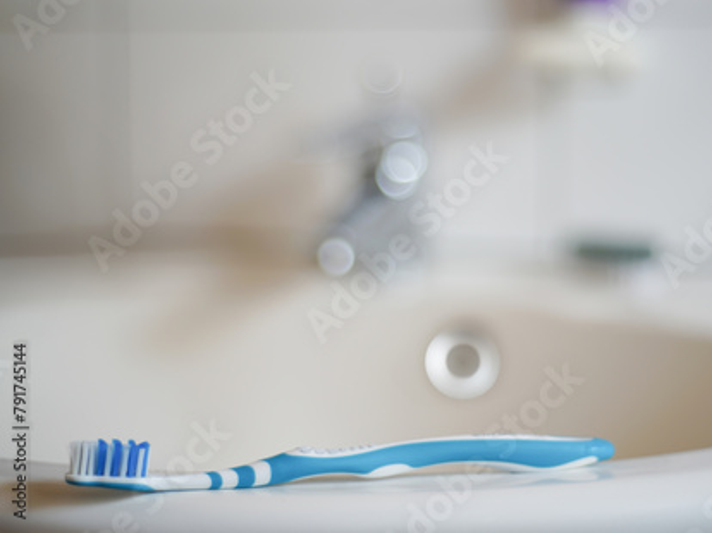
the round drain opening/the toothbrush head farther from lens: The round drain opening.
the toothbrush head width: 0.013 m.
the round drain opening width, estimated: 0.041 m.
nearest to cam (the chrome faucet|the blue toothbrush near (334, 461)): The blue toothbrush.
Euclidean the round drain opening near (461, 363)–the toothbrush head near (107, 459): 0.289 m.
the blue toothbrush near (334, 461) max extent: 0.196 m.
